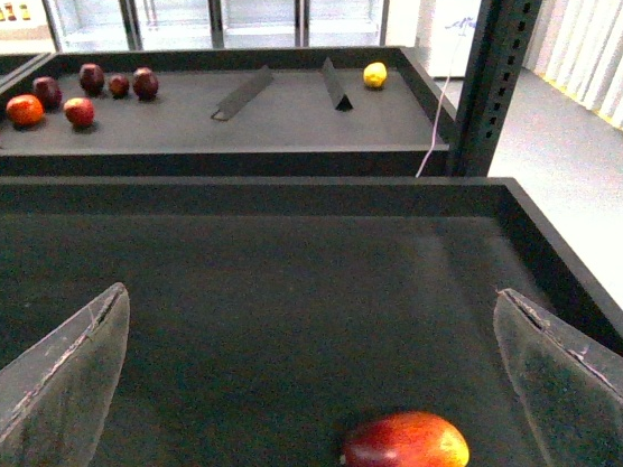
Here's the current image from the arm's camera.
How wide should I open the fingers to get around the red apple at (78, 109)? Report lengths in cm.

6.3 cm

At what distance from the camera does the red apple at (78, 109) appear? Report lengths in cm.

105.3 cm

